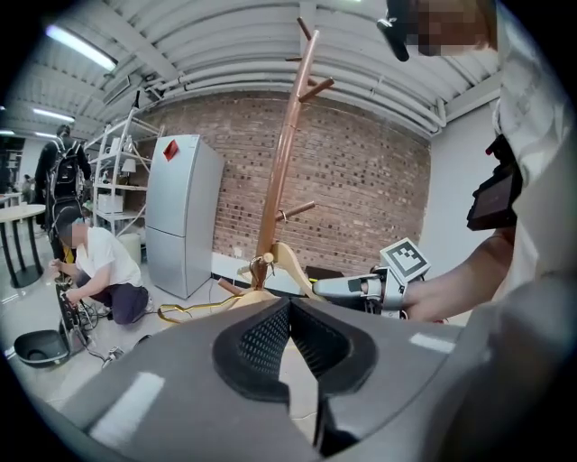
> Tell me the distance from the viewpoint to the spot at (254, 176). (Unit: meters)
1.43
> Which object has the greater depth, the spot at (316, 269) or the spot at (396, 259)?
spot at (316, 269)
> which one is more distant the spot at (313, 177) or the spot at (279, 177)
spot at (313, 177)
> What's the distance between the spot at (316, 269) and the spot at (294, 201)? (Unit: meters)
0.78
